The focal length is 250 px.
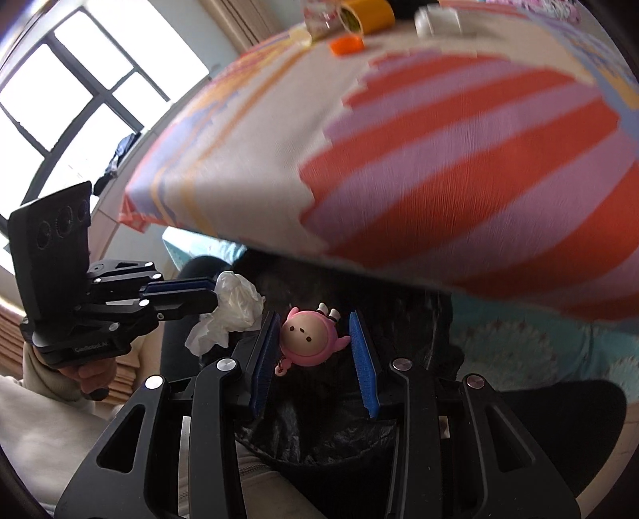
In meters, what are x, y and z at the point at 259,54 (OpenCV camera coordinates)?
(-0.117, -0.404, 0.346)

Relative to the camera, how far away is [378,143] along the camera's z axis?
0.100m

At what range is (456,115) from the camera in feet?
0.287

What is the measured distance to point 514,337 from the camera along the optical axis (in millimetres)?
233

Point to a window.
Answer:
(68, 88)

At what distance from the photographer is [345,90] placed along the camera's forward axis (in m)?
0.135

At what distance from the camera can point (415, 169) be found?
3.36 inches

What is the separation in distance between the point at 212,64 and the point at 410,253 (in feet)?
6.319

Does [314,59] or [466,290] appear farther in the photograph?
[314,59]

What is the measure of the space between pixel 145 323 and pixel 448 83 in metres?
0.228

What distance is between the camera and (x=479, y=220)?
2.93 inches

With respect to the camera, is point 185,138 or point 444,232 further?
point 185,138

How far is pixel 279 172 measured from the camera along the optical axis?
122 mm

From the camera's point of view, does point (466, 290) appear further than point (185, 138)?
No

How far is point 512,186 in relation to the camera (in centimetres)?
6.5

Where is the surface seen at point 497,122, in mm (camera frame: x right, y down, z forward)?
(82, -63, 76)

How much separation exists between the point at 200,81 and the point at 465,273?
1852 mm

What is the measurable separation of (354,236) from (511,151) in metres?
0.085
